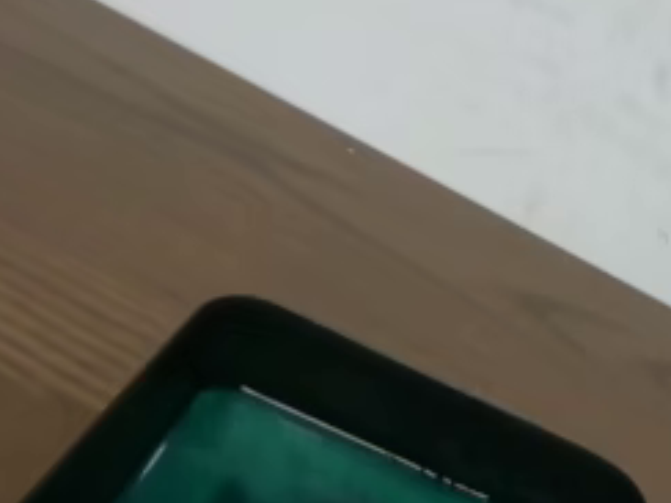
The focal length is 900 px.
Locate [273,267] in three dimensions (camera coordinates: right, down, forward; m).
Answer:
(-0.028, 0.009, 0.459)

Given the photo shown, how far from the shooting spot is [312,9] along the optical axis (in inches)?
24.05

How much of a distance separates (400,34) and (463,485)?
338 millimetres

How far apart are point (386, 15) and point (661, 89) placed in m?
0.18

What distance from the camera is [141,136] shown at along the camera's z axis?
20.80 inches

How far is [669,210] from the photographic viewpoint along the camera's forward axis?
22.29 inches

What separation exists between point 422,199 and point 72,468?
36.6 cm

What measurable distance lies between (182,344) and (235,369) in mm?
37

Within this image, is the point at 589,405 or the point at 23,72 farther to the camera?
the point at 23,72

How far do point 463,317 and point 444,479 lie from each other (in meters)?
0.15

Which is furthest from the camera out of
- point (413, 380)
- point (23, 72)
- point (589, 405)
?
point (23, 72)

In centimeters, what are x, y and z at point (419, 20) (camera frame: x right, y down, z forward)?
(5.6, -14.6, 58.7)

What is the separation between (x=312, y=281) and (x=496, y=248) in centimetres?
15.5

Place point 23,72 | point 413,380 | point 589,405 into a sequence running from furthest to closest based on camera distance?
point 23,72, point 589,405, point 413,380

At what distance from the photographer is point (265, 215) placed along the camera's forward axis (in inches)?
19.78

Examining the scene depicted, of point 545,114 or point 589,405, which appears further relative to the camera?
point 545,114

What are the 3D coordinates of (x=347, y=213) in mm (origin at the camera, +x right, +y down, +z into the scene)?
(10, -22, 536)

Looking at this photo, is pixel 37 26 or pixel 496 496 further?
pixel 37 26

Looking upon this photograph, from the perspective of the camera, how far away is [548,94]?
57.0 centimetres

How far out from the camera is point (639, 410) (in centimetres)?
46.2

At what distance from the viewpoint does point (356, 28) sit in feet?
1.99

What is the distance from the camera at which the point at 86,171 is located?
476 mm

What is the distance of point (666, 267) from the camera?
1.902 ft
